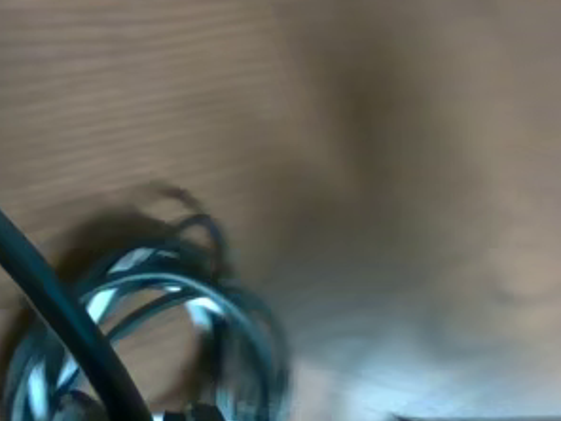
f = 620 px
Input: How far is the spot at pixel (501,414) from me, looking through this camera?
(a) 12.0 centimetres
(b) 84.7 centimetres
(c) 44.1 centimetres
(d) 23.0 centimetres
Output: c
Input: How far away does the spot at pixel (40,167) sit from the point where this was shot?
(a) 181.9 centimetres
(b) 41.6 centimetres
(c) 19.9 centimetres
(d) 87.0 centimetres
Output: c
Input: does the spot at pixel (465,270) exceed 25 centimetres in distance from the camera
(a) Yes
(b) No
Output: a
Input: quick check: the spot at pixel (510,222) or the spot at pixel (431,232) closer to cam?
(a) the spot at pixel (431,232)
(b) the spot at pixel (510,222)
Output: a
